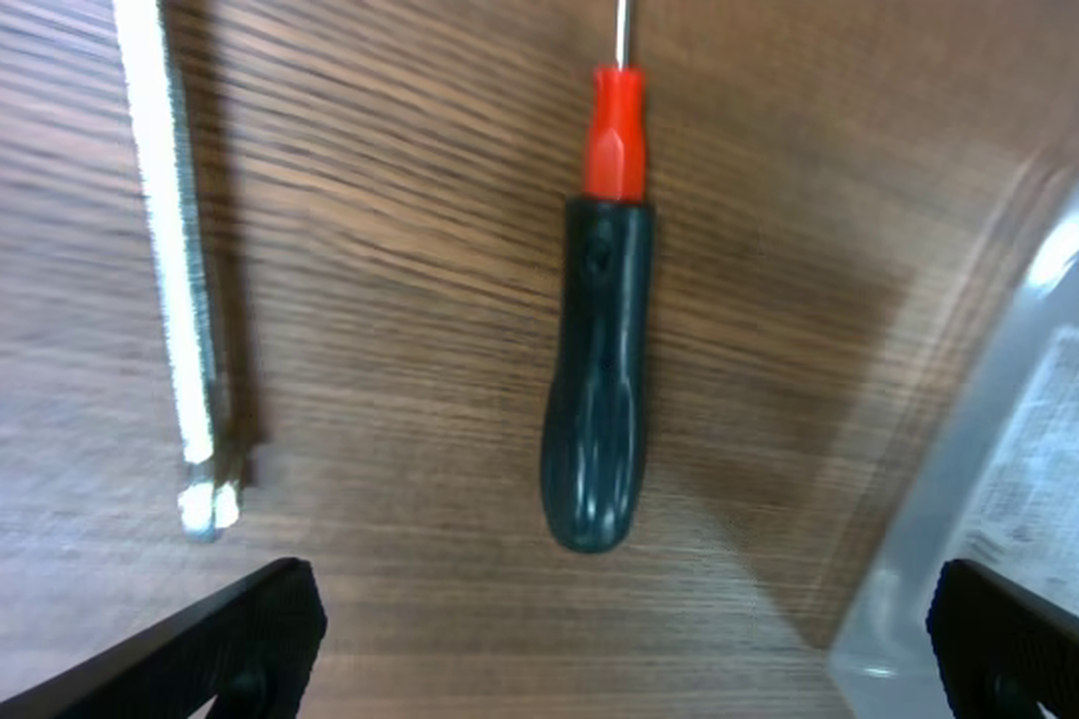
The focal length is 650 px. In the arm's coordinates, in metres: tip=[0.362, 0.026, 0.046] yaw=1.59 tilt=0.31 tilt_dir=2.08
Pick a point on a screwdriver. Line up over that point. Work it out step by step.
Screwdriver: pixel (596, 412)
Spot straight below the gripper: (572, 465)
Gap right in the picture ≈ 0.005 m
Gap up in the picture ≈ 0.011 m
Picture right, in the arm's axes = (cos(yaw), sin(yaw)) = (cos(1.59), sin(1.59)) = (-0.019, 1.000)
Picture up, in the arm's axes = (-sin(yaw), cos(yaw)) = (-1.000, -0.019)
Move = gap right * picture right + gap up * picture up = 0.005 * (-0.019, 1.000) + 0.011 * (-1.000, -0.019) = (-0.011, 0.005) m
New position = tip + move = (0.362, 0.026) + (-0.011, 0.005) = (0.351, 0.031) m
Distance to move = sqrt((-0.011)^2 + 0.005^2) = 0.012 m
Lined up to begin with (within 0.02 m)? 0.012 < 0.02, so yes
